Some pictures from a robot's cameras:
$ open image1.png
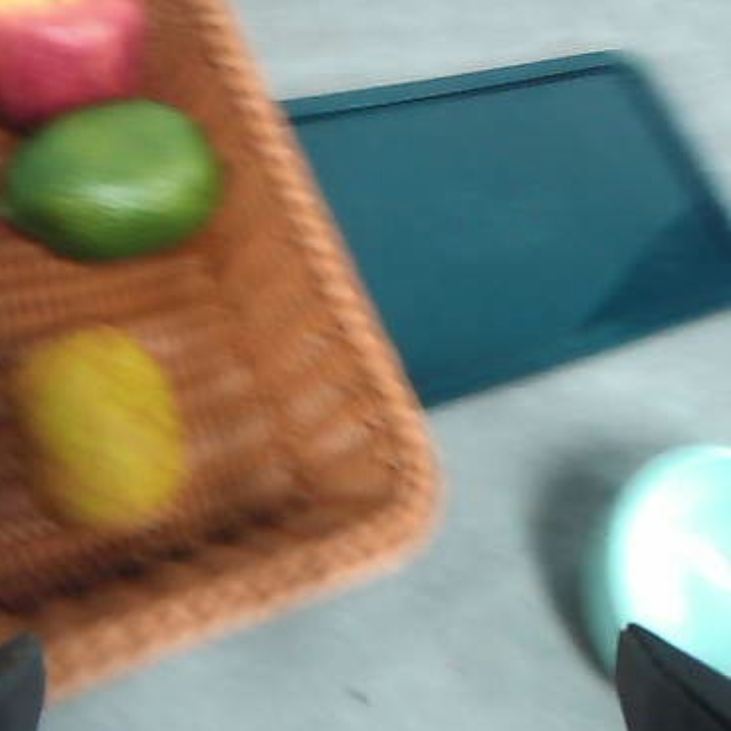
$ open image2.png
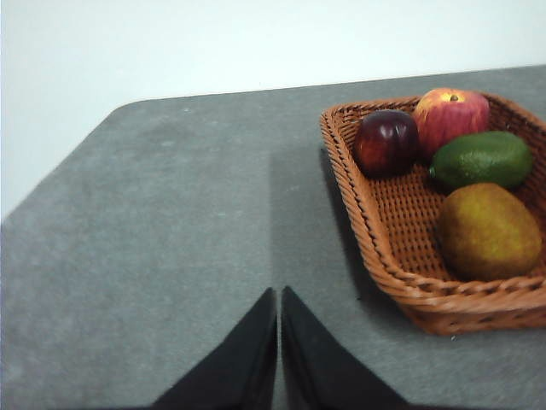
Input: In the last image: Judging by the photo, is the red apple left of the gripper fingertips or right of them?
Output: Right
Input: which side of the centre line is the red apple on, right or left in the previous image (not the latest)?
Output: Left
